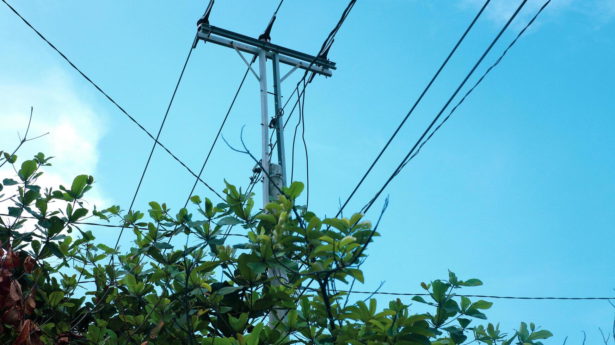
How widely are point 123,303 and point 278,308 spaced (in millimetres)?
1552

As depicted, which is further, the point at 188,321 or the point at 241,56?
the point at 241,56

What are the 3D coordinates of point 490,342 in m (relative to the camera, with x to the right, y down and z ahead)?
(1.52, 1.41, 4.15)

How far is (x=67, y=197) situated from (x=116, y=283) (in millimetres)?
849

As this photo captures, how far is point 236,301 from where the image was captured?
11.7 feet

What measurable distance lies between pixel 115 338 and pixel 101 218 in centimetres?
120

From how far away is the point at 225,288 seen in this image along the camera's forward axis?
10.9ft

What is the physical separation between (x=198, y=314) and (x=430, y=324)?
164 centimetres

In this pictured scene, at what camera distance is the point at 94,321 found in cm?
464

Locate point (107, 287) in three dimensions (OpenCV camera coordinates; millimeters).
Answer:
(-1737, 1000, 4340)

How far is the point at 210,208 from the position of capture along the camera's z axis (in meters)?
3.62

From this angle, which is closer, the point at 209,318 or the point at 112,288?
the point at 209,318

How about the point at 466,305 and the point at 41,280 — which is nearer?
the point at 466,305

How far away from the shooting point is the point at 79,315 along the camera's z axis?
14.7 feet

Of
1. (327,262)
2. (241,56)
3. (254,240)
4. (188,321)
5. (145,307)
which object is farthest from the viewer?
(241,56)

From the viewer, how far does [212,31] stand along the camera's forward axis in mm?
5133

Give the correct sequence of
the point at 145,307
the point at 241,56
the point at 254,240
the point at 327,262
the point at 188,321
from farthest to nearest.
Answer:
1. the point at 241,56
2. the point at 145,307
3. the point at 254,240
4. the point at 188,321
5. the point at 327,262

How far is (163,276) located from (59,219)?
122 cm

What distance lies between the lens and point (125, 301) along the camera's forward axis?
4270 mm

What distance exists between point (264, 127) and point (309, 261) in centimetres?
257

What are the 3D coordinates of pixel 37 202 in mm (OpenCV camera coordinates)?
(-2324, 262, 4293)

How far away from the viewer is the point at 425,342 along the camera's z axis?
2496 mm

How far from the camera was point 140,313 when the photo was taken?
166 inches
